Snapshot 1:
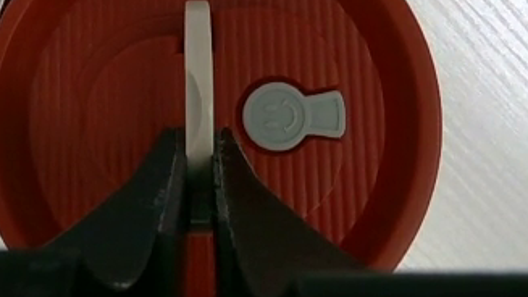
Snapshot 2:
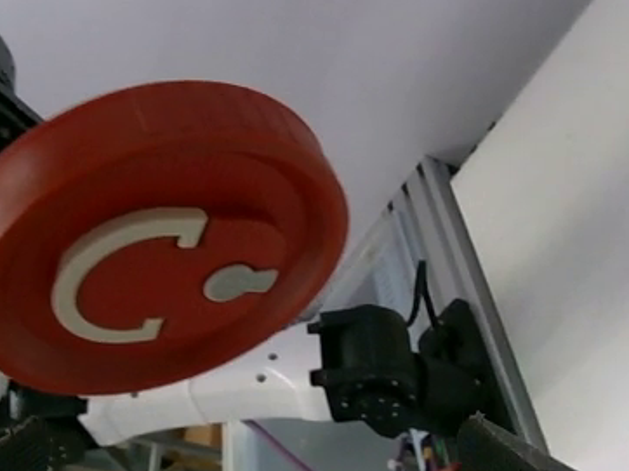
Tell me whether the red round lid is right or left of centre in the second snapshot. left
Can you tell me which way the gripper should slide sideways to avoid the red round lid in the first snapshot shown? right
